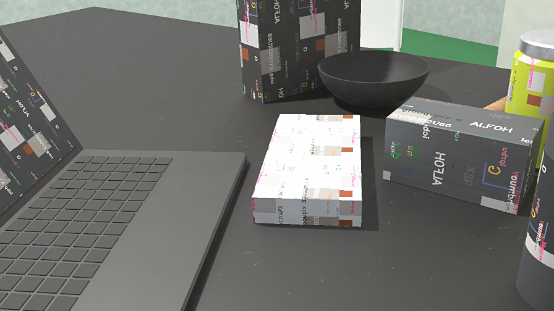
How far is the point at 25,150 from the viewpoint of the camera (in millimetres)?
534

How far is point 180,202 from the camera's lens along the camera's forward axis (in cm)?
49.9

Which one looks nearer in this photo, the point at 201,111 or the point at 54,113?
the point at 54,113

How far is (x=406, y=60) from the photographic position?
2.536 feet

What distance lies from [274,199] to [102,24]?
1032 mm

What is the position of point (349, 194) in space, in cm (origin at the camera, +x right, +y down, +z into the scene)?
(6.6, 3.5, 46.5)

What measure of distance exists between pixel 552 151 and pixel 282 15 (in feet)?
1.548

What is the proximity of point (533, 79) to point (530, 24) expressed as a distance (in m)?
2.172

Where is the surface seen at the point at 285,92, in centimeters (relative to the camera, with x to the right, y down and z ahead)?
(1.3, -9.5, 77.4)

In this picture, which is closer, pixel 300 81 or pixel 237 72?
pixel 300 81

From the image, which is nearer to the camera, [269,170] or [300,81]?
[269,170]

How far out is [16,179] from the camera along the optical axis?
0.510 metres

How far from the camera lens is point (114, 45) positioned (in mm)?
1111

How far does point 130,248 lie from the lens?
1.430 feet

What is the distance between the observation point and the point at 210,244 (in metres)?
0.439

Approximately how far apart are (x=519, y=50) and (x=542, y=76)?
0.041 meters

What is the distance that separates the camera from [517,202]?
468 millimetres
